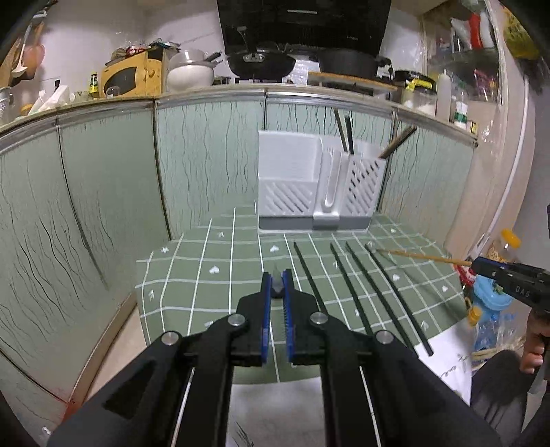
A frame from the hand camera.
Give the depth of the green checked tablecloth at column 213, row 285 relative to the camera.
Options: 246 cm | 28 cm | 120 cm | 58 cm

28 cm

I need to know which of point column 288, row 229 and point column 409, row 177 is farther from the camera.
Options: point column 288, row 229 | point column 409, row 177

point column 409, row 177

Which is at a greater distance from the camera, point column 320, row 56 or point column 405, row 329?
Options: point column 405, row 329 | point column 320, row 56

point column 320, row 56

Tell me how far into the scene point column 116, row 343 sits, measured from the camera.
Options: 25 cm | 53 cm

53 cm

Tell me the distance from the viewpoint to point column 387, row 320.
Options: 42 cm | 24 cm

24 cm

Can you estimate how far point column 184, row 136 is from the green checked tablecloth at column 213, row 285?
Options: 65 cm | 135 cm

65 cm

So is point column 184, row 136 further from the camera than 30 cm, would you say?
Options: Yes | No

Yes

